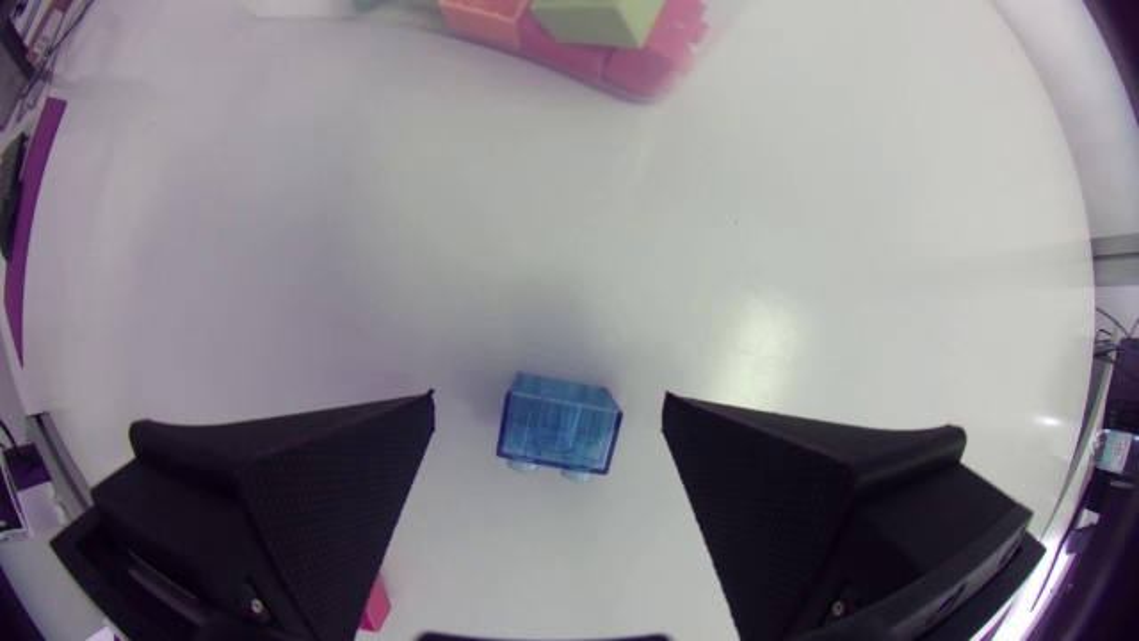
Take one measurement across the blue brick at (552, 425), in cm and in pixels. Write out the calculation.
Real size ≈ 3.1 cm
Endpoints: (502, 416), (616, 437)
Size in pixels = √((616 − 502)² + (437 − 416)²) = 116 px
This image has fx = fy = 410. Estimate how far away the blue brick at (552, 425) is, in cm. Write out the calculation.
Depth = focal length × real size ÷ size in pixels = 410 × 3.1 ÷ 116 = 11.0 cm
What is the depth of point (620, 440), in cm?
13.4
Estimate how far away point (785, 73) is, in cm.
13.7
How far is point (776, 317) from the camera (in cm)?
13.5
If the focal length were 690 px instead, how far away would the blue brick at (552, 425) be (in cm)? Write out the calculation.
Depth = focal length × real size ÷ size in pixels = 690 × 3.1 ÷ 116 = 18.4 cm
